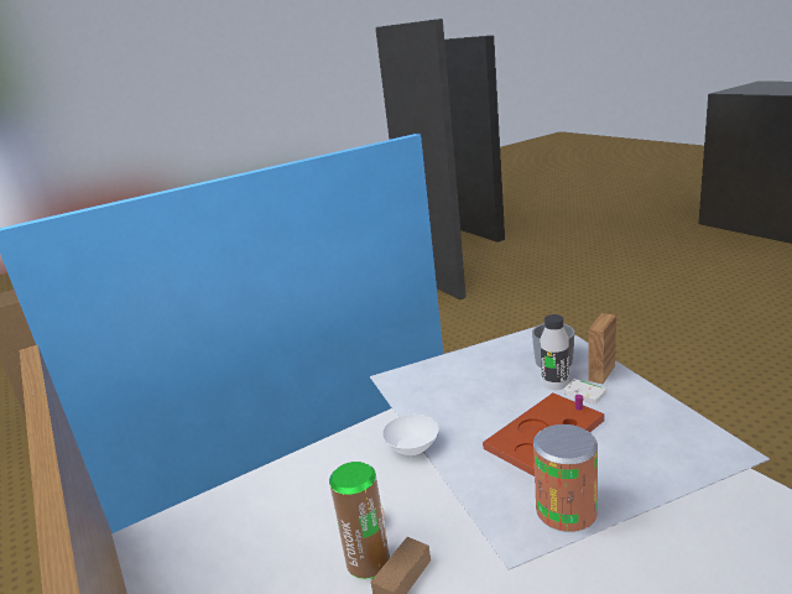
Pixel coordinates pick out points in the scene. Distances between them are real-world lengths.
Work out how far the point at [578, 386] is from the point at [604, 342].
8.4 cm
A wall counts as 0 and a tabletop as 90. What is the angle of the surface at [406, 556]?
90°
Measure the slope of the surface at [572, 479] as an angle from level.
90°
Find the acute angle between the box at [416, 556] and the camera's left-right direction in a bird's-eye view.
56°
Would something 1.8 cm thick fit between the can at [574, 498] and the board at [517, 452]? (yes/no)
yes
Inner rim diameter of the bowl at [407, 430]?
8.3 cm
